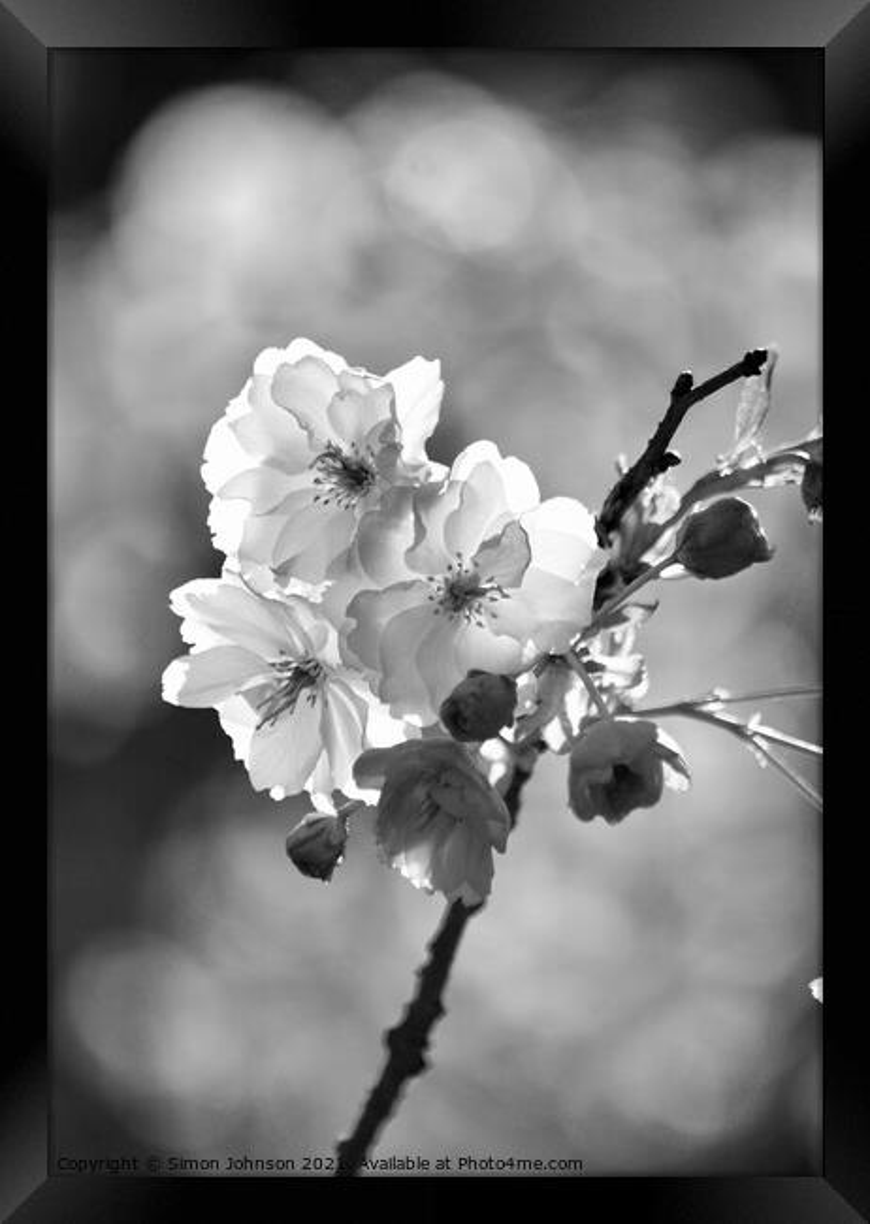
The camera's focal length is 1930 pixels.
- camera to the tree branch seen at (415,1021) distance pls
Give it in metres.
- About 0.364 metres
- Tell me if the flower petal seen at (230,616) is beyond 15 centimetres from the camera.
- Yes
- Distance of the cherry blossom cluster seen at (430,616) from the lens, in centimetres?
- About 31.5 centimetres
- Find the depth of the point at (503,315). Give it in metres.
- About 0.454 metres
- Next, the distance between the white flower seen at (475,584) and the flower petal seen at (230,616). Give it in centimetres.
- About 4.6 centimetres
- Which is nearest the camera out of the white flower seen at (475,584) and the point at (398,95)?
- The white flower seen at (475,584)
